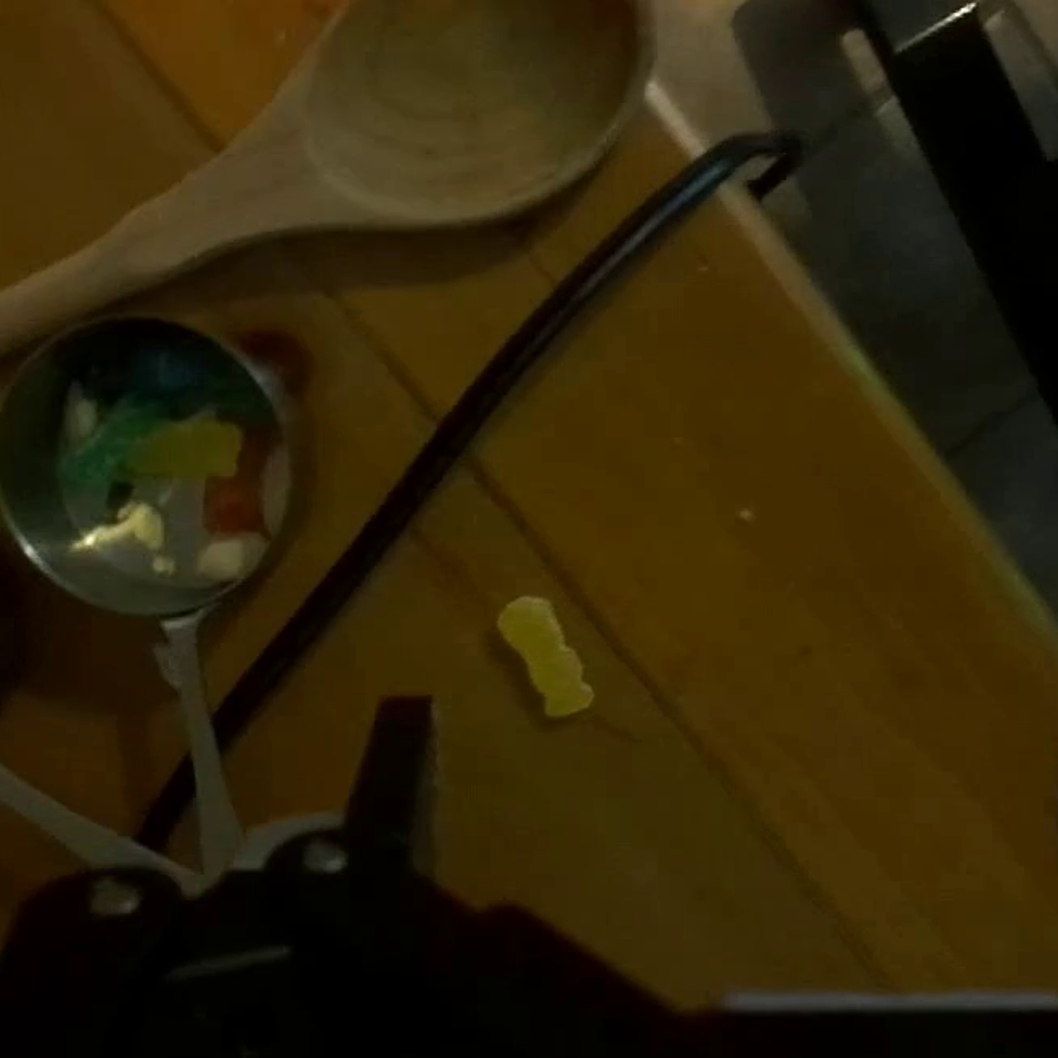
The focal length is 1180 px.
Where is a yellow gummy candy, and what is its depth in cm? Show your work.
Pixel: (533, 632)
Edges: (516, 599), (575, 713)
Size in the image = √((575 − 516)² + (713 − 599)²) = 128 px
True size ≈ 3.0 cm
Distance = focal length × true size / size in the image = 1180 × 3.0 / 128 = 27.7 cm
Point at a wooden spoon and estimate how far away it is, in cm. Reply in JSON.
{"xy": [454, 106], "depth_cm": 24.5}
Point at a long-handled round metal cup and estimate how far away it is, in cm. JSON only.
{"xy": [147, 533], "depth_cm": 26.3}
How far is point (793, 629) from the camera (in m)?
0.271
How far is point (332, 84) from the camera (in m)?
0.240
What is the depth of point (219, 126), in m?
0.252
